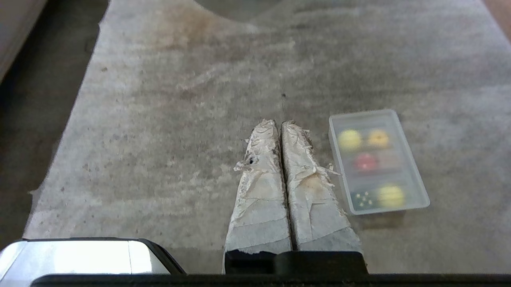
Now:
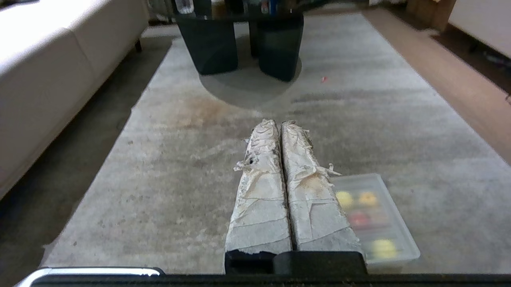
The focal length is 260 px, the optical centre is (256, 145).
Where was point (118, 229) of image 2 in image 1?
[106, 173]
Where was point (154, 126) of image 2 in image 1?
[130, 48]
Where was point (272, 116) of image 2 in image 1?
[271, 31]
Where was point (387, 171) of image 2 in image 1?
[403, 102]
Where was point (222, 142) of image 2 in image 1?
[211, 67]
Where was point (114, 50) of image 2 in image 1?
out of view
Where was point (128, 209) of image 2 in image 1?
[113, 151]
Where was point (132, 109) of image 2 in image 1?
[100, 24]
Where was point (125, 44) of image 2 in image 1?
out of view
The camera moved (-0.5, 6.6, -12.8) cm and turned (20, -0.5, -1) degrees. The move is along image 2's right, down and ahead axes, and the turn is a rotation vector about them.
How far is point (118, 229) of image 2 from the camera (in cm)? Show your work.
Same point in image 1: (106, 173)
Lens distortion: small
Corrected for the turn = (106, 173) rotated by (-20, 0.5, 1) degrees = (92, 269)
Disparity in y = 269 - 229 = 40 px
Pixels from centre = 269 - 145 = 124 px
Depth = (focal length * move down - pixels from centre * move ahead) / disparity = (260 * 6.6 - 124 * (-12.8)) / 40 = (1716 - (-1587.2)) / 40 = 3303.2 / 40 = 82.6 cm
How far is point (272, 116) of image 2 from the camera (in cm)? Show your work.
Same point in image 1: (271, 31)
Lens distortion: small
Corrected for the turn = (271, 31) rotated by (-20, 0.5, 1) degrees = (273, 129)
Disparity in y = 129 - 116 = 13 px
Pixels from centre = 129 - 145 = -16 px
Depth = (focal length * move down - pixels from centre * move ahead) / disparity = (260 * 6.6 - (-16) * (-12.8)) / 13 = (1716 - 204.8) / 13 = 1511.2 / 13 = 116.2 cm
